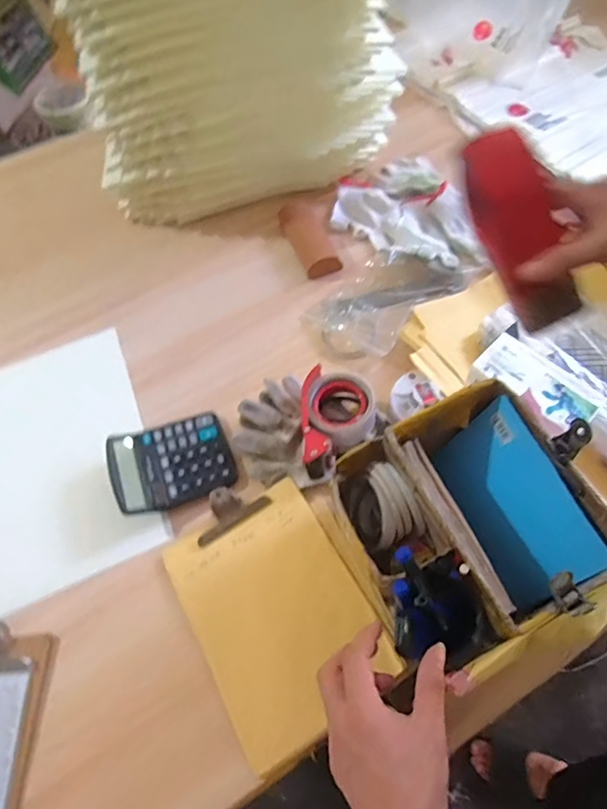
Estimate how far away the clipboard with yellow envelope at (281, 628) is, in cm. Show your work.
Edges: (193, 532), (312, 745)
Physical span ~ 27.9 cm
Span in pixels = sqrt((312 - 193)**2 + (745 - 532)**2) = 244 px
Focal length ~ 510 px
Distance from the camera = focal length * physical span / span in pixels = 510 * 27.9 / 244 = 58.3 cm
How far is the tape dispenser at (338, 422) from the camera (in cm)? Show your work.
Edges: (319, 365), (319, 480)
Physical span ~ 14.9 cm
Span in pixels = 480 - 365 = 115 px
Distance from the camera = focal length * physical span / span in pixels = 510 * 14.9 / 115 = 66.1 cm
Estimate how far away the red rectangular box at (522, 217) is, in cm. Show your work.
Edges: (485, 131), (554, 324)
Physical span ~ 16.8 cm
Span in pixels = sqrt((554 - 485)**2 + (324 - 131)**2) = 205 px
Distance from the camera = focal length * physical span / span in pixels = 510 * 16.8 / 205 = 41.8 cm
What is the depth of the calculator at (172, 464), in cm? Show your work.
Edges: (110, 483), (233, 452)
Physical span ~ 16.5 cm
Span in pixels = sqrt((233 - 110)**2 + (483 - 452)**2) = 127 px
Distance from the camera = focal length * physical span / span in pixels = 510 * 16.5 / 127 = 66.3 cm
